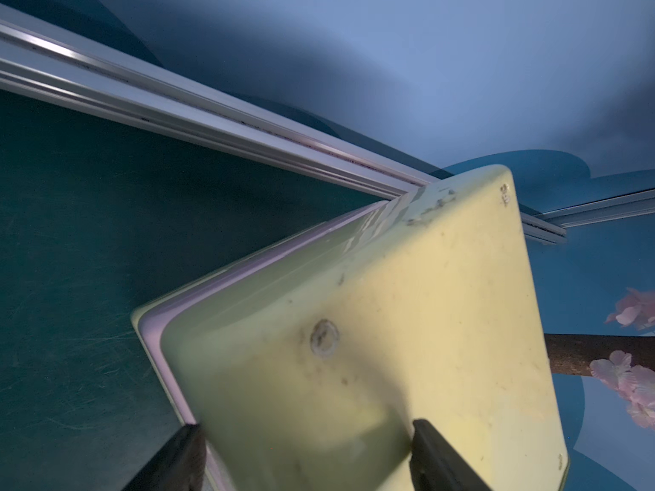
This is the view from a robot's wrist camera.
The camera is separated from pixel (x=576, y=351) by 38 centimeters.
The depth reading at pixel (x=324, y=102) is 30 centimeters.
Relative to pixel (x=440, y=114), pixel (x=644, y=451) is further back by 23 centimeters.
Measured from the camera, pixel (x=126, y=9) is 20 centimeters away.
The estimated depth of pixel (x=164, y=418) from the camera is 24 centimeters.
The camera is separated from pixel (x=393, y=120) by 33 centimeters.
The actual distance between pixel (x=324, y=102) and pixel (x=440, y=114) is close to 13 centimeters.
